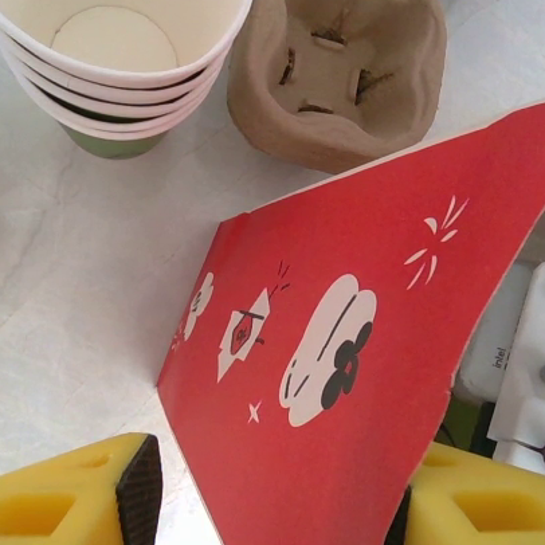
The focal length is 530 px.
Q1. In a left-right flipped copy of this image, is the gripper to the left or right of the spare carrier?
A1. right

Q2. From the camera's perspective, should a hand pushing the spare carrier sideways away from the gripper start on its left or right side?
A2. left

